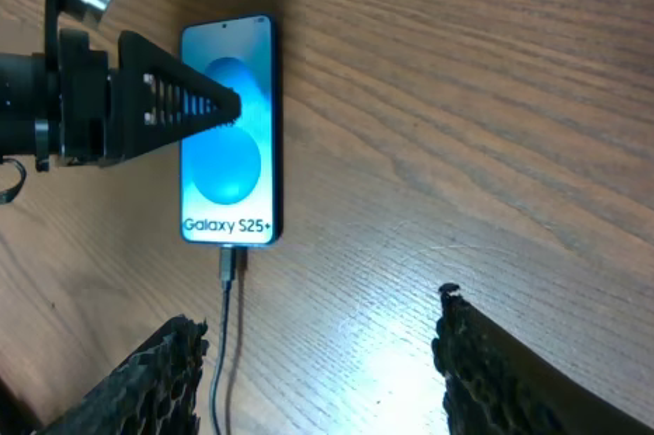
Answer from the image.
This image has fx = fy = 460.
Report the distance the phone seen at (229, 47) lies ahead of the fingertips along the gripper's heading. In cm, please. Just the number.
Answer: 25.6
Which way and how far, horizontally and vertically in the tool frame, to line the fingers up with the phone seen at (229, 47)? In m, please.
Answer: 0.052 to the left, then 0.024 up
